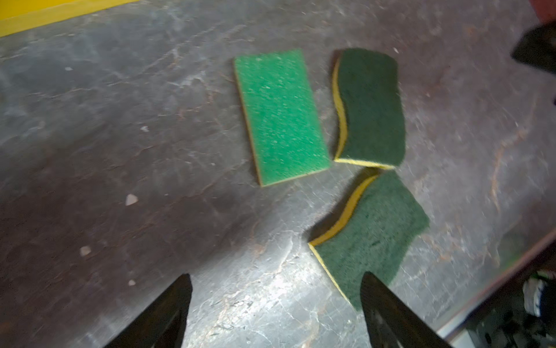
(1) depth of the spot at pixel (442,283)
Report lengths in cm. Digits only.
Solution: 21.4
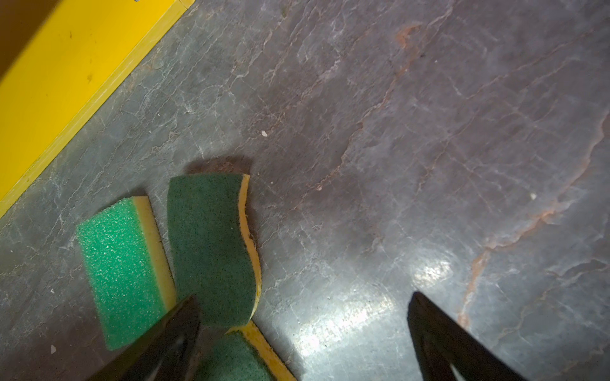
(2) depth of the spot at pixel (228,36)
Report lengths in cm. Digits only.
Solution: 19.5
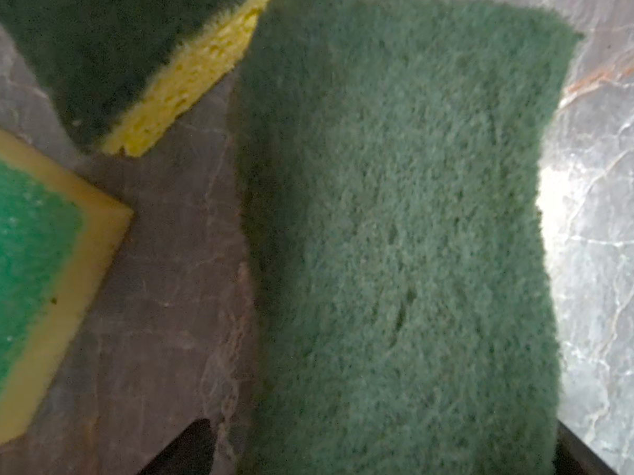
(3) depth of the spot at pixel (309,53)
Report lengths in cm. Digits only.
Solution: 7.5
